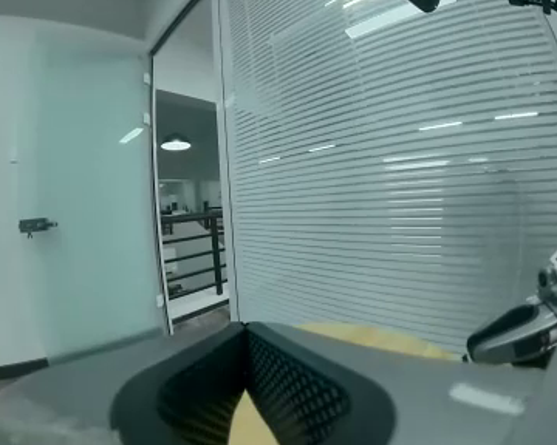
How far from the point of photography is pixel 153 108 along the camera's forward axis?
1.436 m

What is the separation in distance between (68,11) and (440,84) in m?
2.233

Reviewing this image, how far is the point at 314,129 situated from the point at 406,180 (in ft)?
1.013

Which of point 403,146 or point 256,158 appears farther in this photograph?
point 256,158

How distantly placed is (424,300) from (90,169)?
5.700ft

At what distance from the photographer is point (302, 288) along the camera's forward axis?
0.795 metres

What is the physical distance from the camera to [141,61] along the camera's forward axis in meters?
1.318

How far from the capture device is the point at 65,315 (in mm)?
1045

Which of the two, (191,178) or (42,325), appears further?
(191,178)

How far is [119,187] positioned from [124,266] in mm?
539

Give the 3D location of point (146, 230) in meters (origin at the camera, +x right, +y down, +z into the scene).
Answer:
(-0.915, 0.074, 1.466)

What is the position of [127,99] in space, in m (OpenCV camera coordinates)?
(-1.034, -0.861, 1.280)

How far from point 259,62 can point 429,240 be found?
0.824 m

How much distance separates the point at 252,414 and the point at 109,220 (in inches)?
56.69

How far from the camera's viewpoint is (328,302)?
2.436ft

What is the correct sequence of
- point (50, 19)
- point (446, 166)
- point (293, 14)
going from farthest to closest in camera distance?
point (50, 19), point (293, 14), point (446, 166)

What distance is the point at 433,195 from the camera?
1.749 ft

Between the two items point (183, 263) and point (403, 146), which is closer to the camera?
point (403, 146)

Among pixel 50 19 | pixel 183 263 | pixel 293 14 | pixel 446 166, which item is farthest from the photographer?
pixel 183 263

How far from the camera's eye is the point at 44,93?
2.819ft

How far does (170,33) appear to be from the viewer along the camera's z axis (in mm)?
1183

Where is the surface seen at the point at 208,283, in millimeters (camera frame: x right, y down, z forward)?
(-697, 632, 2270)

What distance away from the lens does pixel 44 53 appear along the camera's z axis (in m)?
0.799
